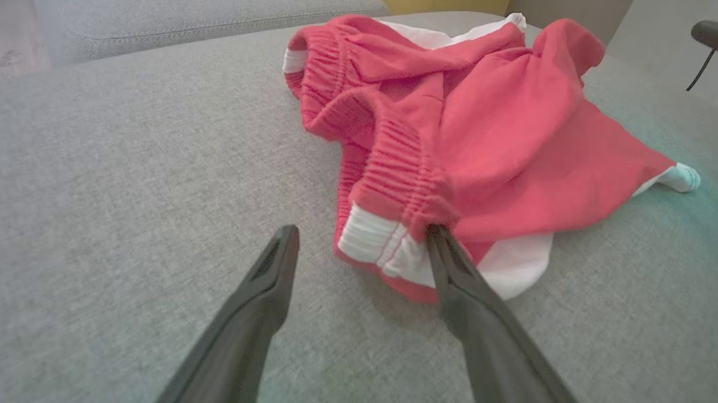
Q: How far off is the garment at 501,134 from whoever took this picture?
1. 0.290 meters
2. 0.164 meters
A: 2.
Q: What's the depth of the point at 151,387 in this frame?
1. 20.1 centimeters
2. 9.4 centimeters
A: 2.
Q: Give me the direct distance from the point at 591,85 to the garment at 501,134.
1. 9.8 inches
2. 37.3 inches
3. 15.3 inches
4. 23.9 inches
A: 1.
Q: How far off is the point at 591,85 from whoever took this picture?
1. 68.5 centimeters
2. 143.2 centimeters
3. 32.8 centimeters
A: 3.
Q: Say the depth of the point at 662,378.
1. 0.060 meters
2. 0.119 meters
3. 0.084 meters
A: 2.
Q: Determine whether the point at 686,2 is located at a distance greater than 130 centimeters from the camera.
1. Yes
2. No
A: 2.
